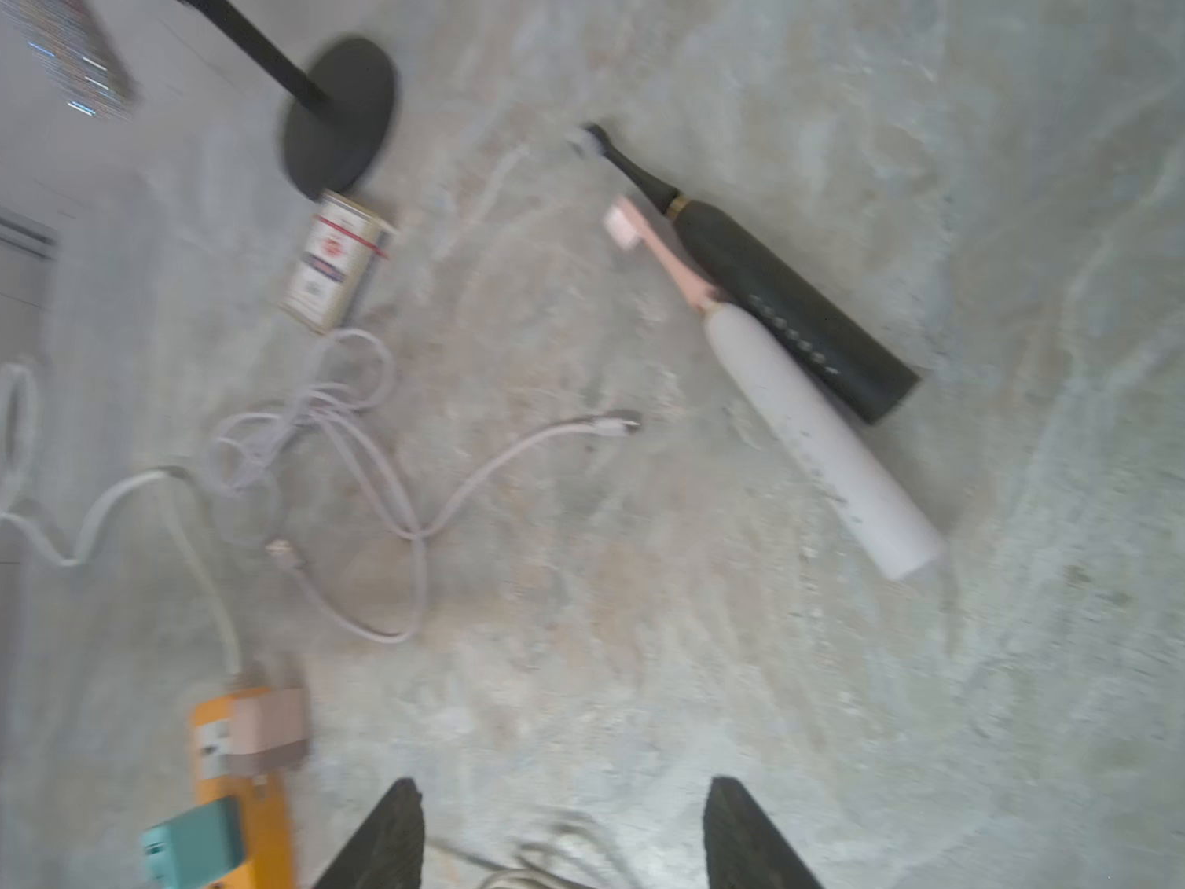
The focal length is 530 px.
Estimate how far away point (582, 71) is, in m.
0.329
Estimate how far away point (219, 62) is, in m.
0.455
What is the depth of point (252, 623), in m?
0.412
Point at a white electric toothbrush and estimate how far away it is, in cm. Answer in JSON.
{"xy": [876, 508], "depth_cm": 21.8}
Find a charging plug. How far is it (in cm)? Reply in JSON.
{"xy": [195, 846], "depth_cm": 31.9}
